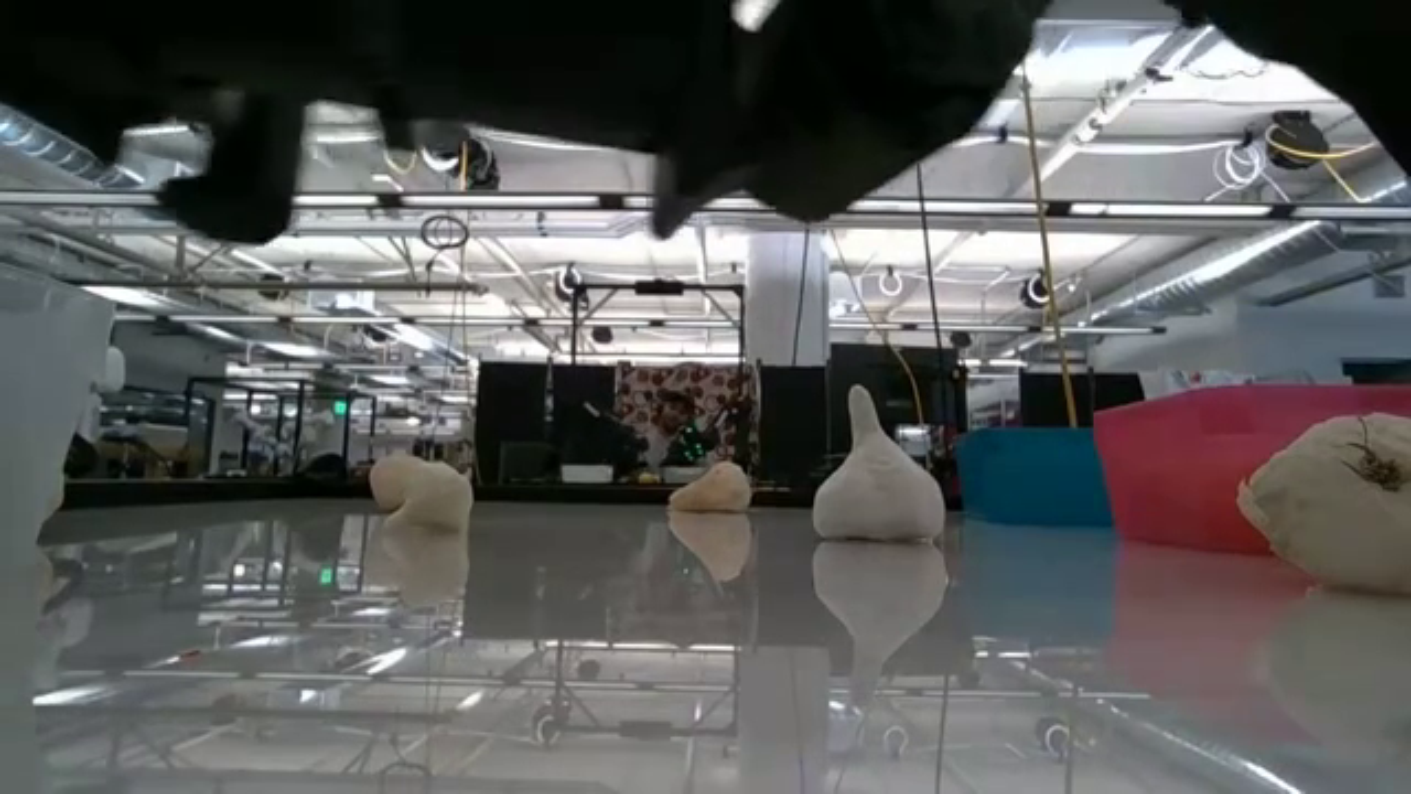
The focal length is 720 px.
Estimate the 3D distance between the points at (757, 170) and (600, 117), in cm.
5.4
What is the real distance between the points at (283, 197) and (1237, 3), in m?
0.380
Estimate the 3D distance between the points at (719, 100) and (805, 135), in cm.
2.9
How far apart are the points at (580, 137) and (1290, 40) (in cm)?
32.8
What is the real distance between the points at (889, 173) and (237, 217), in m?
0.185
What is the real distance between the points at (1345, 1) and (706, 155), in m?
0.307
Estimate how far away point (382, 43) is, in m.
0.145
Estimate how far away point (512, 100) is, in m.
0.161
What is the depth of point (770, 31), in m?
0.181
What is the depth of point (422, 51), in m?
0.150
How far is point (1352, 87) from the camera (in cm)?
32.0
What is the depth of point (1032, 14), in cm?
19.6
